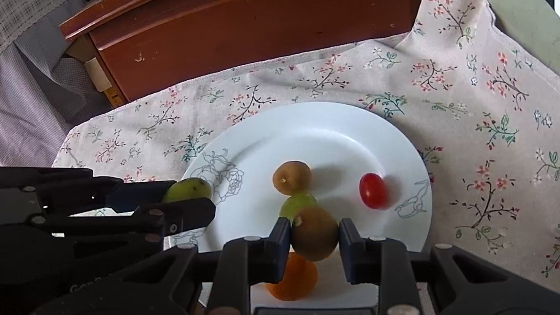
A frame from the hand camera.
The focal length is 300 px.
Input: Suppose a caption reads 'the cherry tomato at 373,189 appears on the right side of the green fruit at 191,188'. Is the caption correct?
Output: Yes
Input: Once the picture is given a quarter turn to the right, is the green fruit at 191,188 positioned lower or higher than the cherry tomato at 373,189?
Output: Higher
